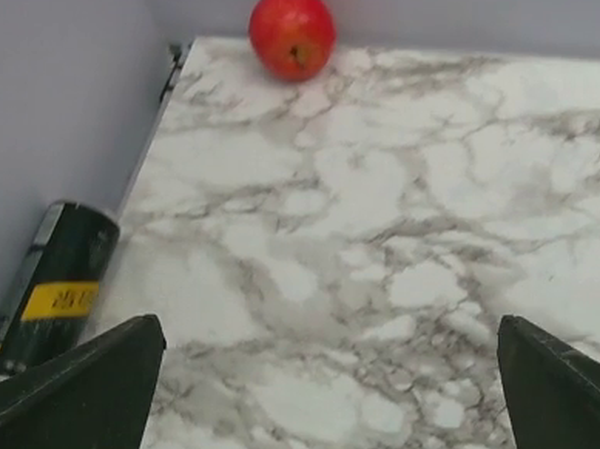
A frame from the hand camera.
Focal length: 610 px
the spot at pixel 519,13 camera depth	53 cm
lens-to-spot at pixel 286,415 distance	42 cm
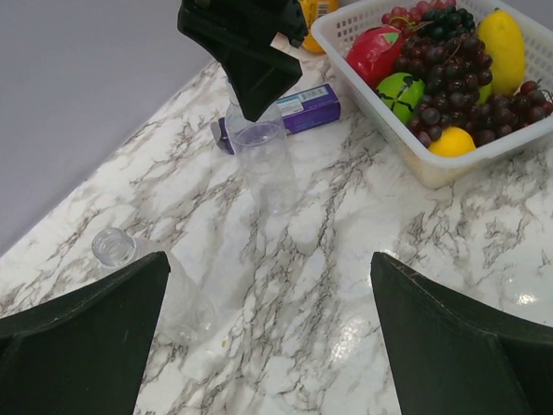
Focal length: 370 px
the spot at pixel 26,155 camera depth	53 cm
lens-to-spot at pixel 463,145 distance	44 cm
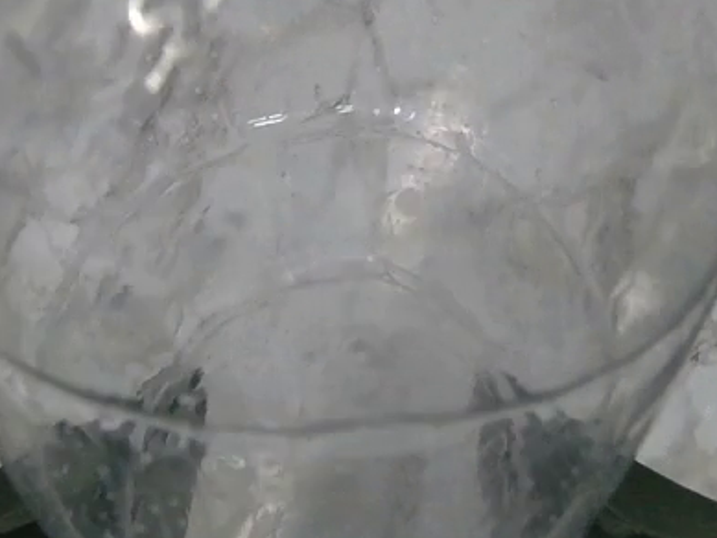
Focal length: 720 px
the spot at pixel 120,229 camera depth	25 cm
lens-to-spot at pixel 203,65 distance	27 cm
